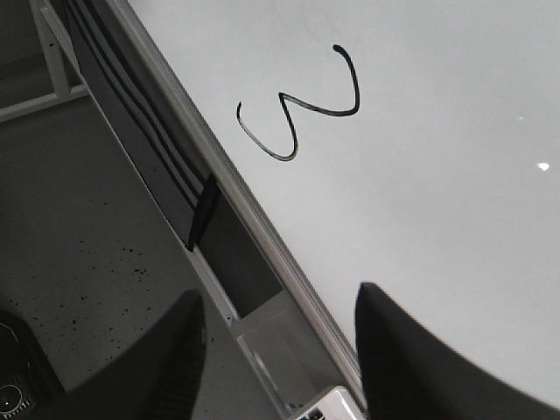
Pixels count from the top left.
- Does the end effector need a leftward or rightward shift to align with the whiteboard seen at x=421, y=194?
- right
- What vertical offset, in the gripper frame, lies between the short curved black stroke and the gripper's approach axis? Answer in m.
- up 0.032 metres
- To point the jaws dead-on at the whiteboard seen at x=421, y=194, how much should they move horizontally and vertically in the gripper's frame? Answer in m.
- right 0.090 metres, down 0.022 metres
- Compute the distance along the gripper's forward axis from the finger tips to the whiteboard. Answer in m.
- 0.159 metres
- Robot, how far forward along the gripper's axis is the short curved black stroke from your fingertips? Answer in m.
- 0.225 metres
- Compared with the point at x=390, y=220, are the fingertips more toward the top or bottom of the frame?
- bottom
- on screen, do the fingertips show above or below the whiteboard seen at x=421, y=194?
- below
